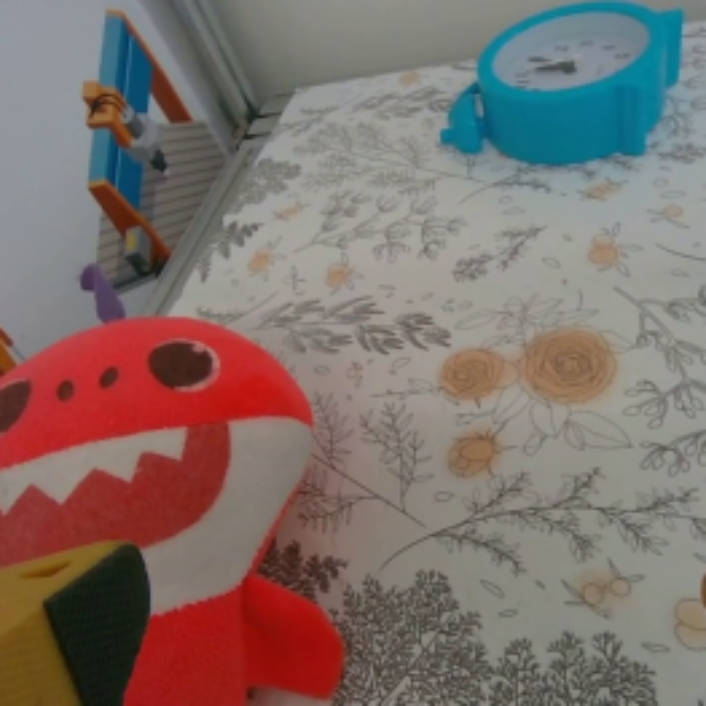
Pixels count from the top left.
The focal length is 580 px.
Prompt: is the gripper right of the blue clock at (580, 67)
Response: no

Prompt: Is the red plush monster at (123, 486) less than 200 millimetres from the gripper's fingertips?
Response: yes

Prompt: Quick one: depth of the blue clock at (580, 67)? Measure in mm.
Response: roughly 330 millimetres

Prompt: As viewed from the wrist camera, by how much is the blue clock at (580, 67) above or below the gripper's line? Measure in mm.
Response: up by 79 millimetres

